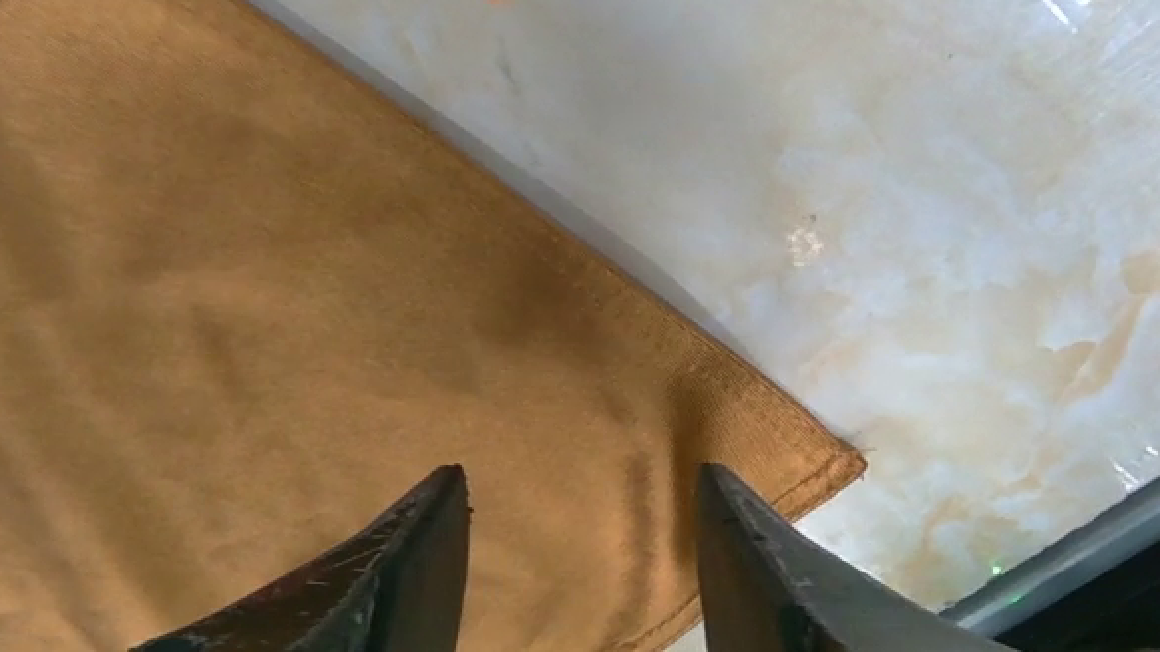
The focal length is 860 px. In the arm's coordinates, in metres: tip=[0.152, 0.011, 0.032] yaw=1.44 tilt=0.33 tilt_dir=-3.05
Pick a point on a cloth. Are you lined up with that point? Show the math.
Cloth: at (160, 303)
Spot straight below the gripper: (591, 401)
Offset right in the image ~ -0.081 m
Offset up in the image ~ 0.020 m
Image right, in the arm's axes = (cos(yaw), sin(yaw)) = (cos(1.44), sin(1.44)) = (0.130, 0.991)
Image up, in the arm's axes = (-sin(yaw), cos(yaw)) = (-0.991, 0.130)
Move = offset right * image right + offset up * image up = -0.081 * (0.130, 0.991) + 0.020 * (-0.991, 0.130) = (-0.030, -0.078) m
Target = tip + move = (0.152, 0.011) + (-0.030, -0.078) = (0.122, -0.067) m
Distance to move = sqrt((-0.030)**2 + (-0.078)**2) = 0.084 m
Lined up (within 0.02 m)? 0.084 >= 0.02, so no
